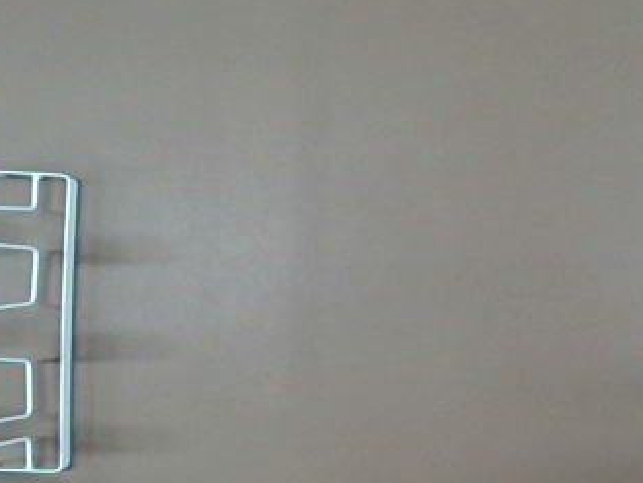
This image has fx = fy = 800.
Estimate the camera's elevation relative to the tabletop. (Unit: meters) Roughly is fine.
0.61

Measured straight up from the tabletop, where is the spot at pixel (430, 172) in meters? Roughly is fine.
0.00

